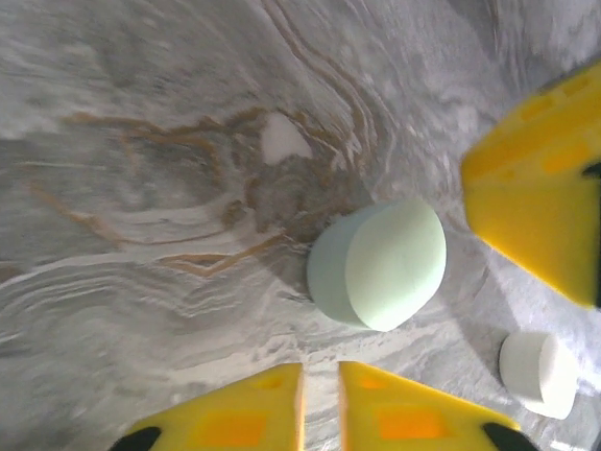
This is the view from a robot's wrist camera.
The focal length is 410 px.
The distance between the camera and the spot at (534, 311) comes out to 26.9 centimetres.
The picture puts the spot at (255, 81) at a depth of 14.0 centimetres.
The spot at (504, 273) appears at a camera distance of 24.5 centimetres.
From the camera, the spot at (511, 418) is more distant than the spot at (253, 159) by 10.4 centimetres.
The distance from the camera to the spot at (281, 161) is 14.5 centimetres.
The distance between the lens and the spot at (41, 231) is 9.9 centimetres.
